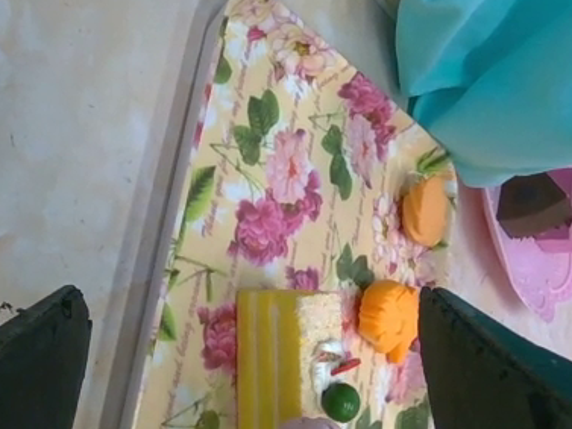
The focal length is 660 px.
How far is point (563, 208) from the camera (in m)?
0.461
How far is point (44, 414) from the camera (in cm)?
11.7
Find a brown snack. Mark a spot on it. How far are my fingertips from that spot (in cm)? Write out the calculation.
Where the fingertips would meet: at (251, 302), depth ~ 14.9 cm
Brown snack: at (533, 209), depth ~ 46.6 cm
Ahead = object depth - fingertip depth = 46.6 - 14.9 = 31.7 cm
Right of the fingertips ~ 20.1 cm
Down from the fingertips ~ -2.4 cm
Total distance = sqrt(ahead**2 + right**2 + down**2) = sqrt(31.7**2 + 20.1**2 + (-2.4)**2) = 37.6 cm
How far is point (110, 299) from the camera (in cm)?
22.3
